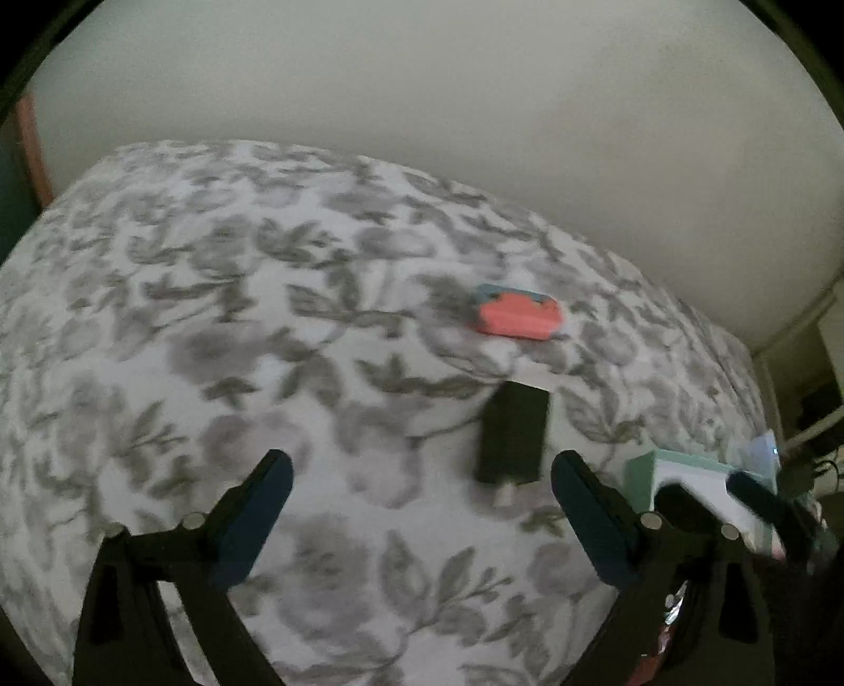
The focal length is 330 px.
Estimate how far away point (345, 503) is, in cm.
16.2
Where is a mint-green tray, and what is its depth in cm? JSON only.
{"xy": [641, 478], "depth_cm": 18.1}
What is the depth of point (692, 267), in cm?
34.1
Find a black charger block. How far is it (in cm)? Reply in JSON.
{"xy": [512, 438], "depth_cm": 16.1}
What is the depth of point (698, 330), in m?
0.324
